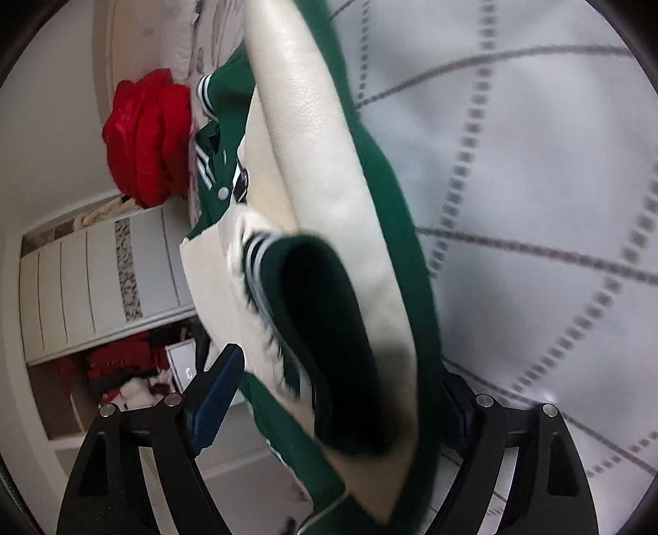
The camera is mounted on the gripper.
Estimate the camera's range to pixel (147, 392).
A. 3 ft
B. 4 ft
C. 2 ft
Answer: B.
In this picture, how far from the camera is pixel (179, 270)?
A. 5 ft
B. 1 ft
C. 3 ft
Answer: A.
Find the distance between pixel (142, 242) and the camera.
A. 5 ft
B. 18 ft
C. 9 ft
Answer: A.
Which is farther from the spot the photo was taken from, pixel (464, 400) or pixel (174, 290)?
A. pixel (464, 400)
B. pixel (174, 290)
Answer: B.
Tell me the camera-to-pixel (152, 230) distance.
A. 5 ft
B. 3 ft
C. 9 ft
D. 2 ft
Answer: A.
